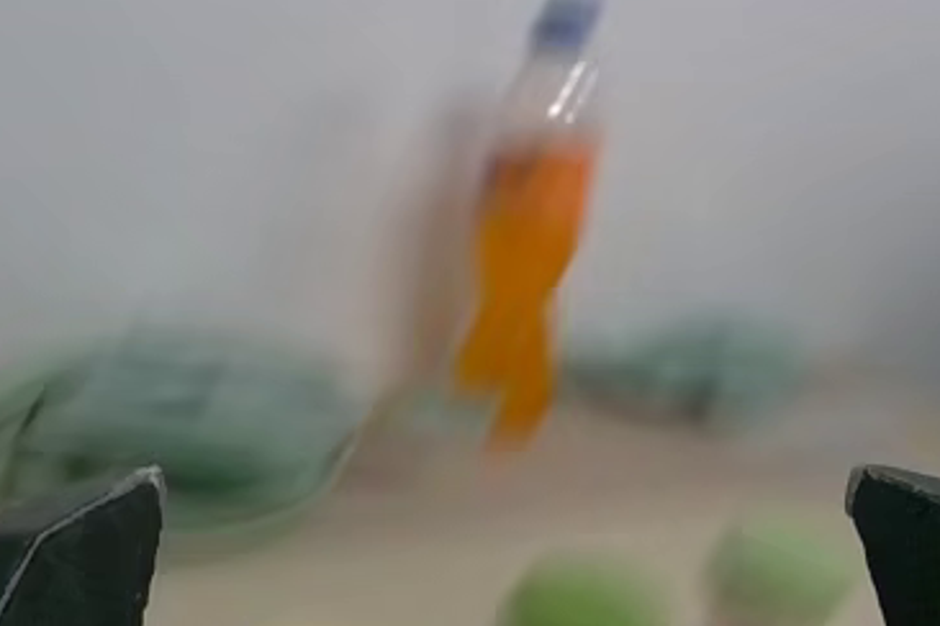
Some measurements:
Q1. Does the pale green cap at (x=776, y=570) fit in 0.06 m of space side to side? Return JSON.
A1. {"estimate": true}

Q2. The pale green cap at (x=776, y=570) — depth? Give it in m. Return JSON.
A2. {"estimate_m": 0.259}

